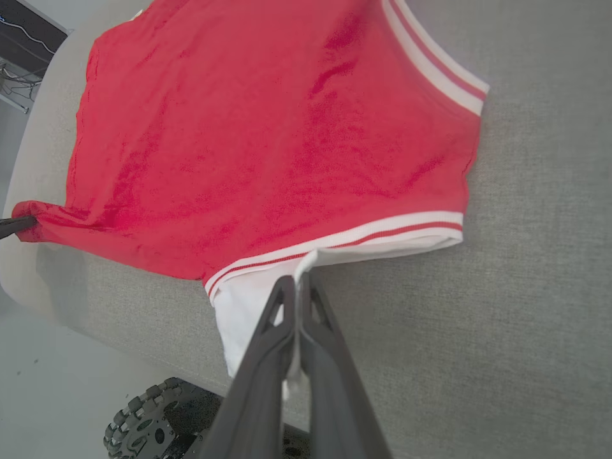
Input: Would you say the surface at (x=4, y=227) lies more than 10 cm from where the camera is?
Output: yep
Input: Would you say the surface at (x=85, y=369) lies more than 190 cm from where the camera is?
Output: nope
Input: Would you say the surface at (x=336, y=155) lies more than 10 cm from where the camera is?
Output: yep
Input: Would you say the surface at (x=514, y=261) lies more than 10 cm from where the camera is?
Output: yep
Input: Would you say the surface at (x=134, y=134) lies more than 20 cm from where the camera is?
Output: yep
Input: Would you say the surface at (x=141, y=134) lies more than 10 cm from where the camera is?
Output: yep
